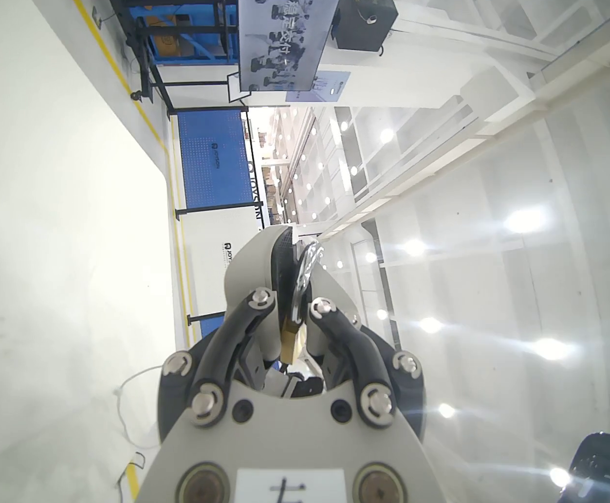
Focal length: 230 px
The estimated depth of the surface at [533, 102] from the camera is 3.54 m.
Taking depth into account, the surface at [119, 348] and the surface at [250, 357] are 0.40 m apart.
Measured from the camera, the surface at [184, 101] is 2.96 m away.
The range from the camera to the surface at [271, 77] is 2.32 m.
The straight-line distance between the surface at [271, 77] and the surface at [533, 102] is 4.33 m.
